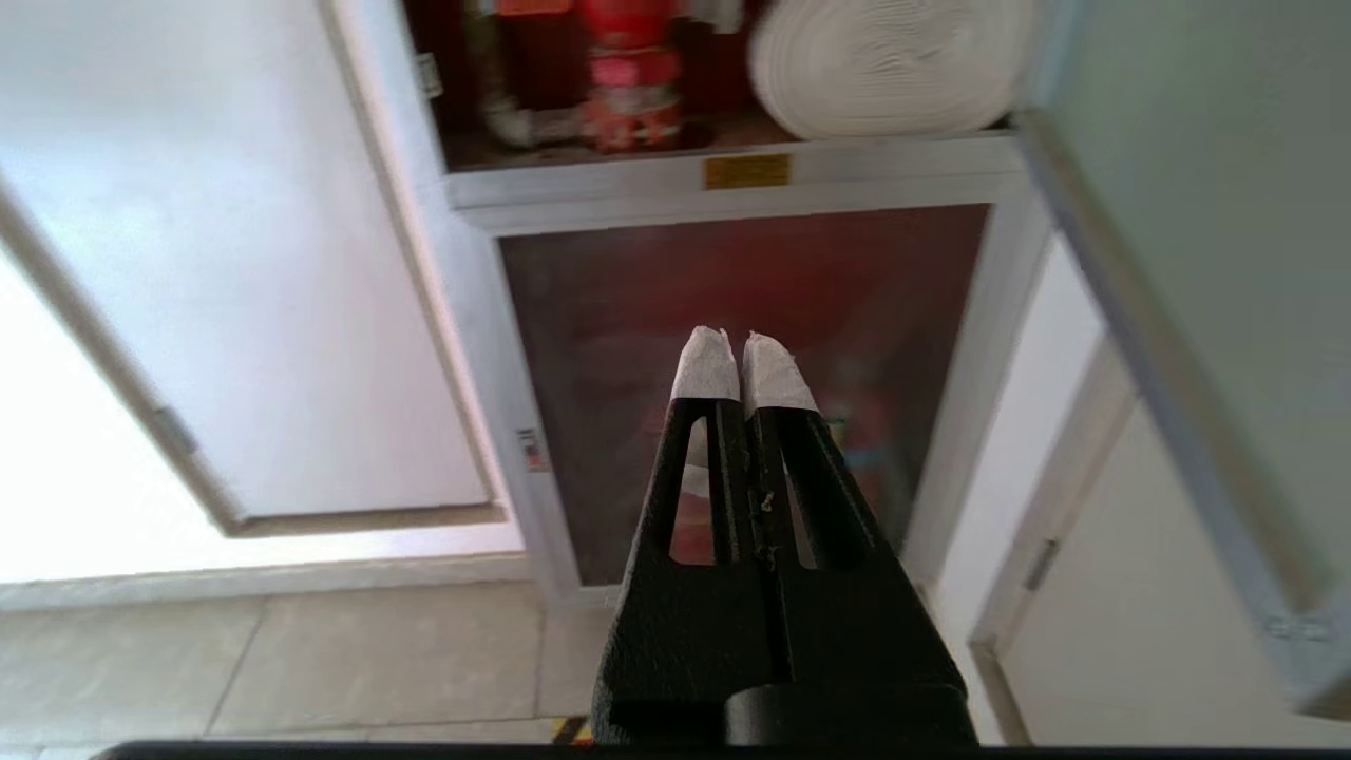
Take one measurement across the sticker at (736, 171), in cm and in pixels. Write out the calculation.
True size: about 9.0 cm
Edge pixels: (704, 173), (790, 169)
Apparent size = sqrt((790 - 704)^2 + (173 - 169)^2) = 86 px
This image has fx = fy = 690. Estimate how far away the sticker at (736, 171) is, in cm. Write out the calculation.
Depth = focal length * true size / apparent size = 690 * 9.0 / 86 = 72.2 cm
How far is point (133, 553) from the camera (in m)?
1.362
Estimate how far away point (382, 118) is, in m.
0.875
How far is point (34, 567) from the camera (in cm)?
137.5
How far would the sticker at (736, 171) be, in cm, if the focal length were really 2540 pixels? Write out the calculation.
Depth = focal length * true size / apparent size = 2540 * 9.0 / 86 = 265.8 cm
